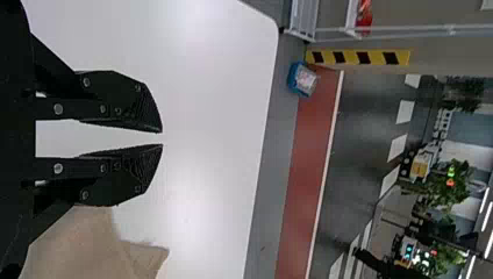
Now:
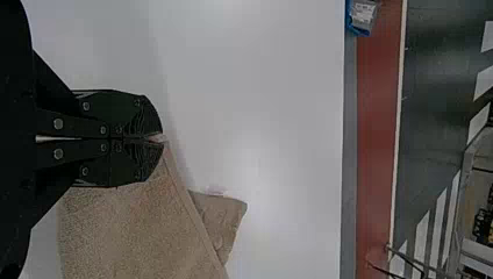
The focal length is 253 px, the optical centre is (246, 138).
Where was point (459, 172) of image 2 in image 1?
[371, 222]
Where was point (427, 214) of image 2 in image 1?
[341, 256]
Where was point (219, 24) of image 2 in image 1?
[173, 123]
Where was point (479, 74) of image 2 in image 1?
[394, 141]
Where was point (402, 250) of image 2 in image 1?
out of view
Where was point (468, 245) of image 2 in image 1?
out of view
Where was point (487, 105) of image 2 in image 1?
[398, 166]
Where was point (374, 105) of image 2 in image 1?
[307, 155]
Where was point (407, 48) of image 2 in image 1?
[339, 112]
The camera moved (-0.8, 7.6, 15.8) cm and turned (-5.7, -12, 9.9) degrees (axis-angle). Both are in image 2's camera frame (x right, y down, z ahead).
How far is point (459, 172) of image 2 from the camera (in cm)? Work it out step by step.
In image 1: (371, 222)
Lens distortion: small
Corrected for the turn = (371, 222) rotated by (5.7, 12, -9.9) degrees = (454, 175)
Shift in x = 454 - 459 = -5 px, too small to triangulate
Estimated depth ≈ 529.1 cm
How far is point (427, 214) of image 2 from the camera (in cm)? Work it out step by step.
In image 1: (341, 256)
Lens distortion: small
Corrected for the turn = (341, 256) rotated by (5.7, 12, -9.9) degrees = (421, 214)
Shift in x = 421 - 427 = -6 px, too small to triangulate
Estimated depth ≈ 409.9 cm
